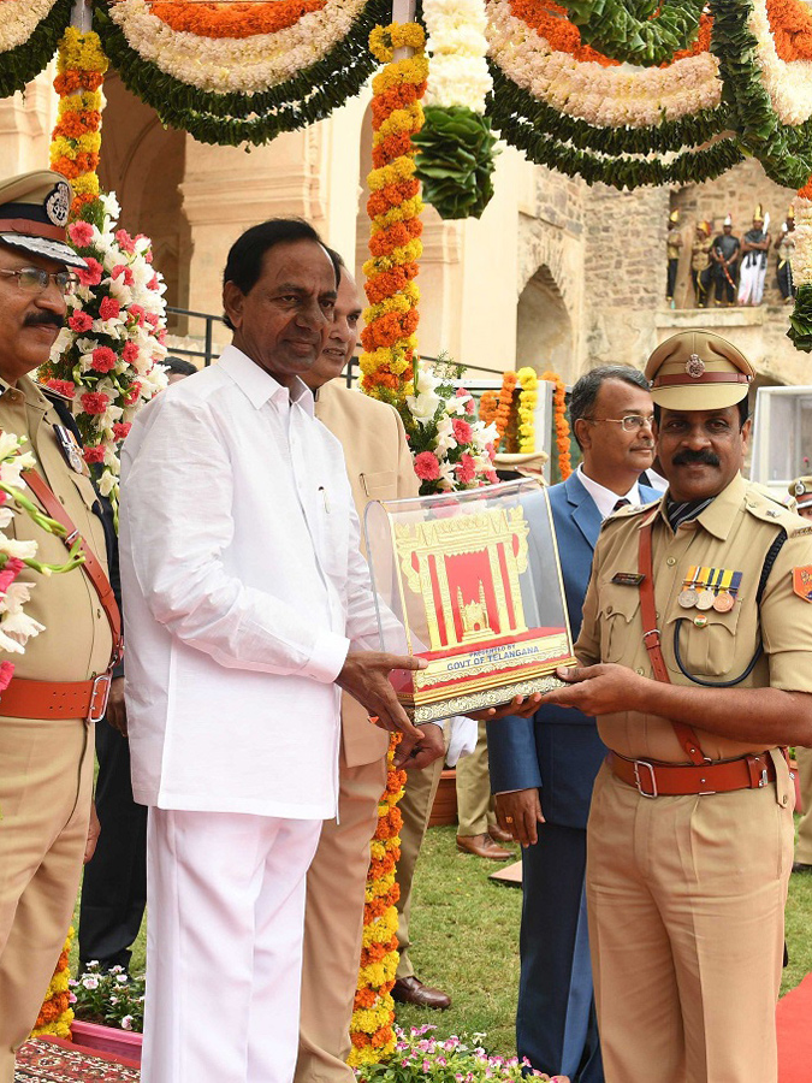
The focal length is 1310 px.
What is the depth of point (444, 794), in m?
7.730
